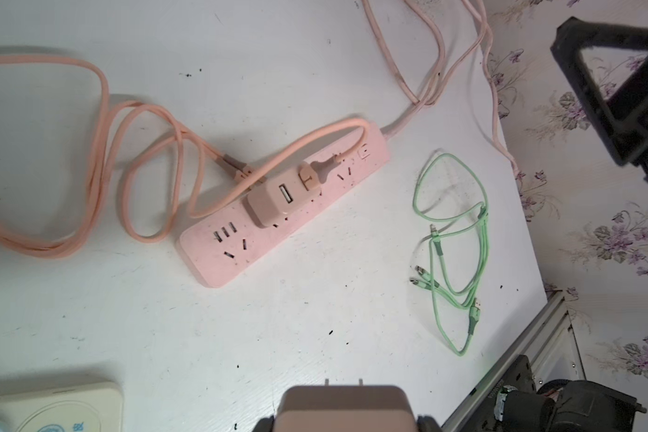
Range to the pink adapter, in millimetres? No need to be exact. 208mm
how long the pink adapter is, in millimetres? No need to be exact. 53mm
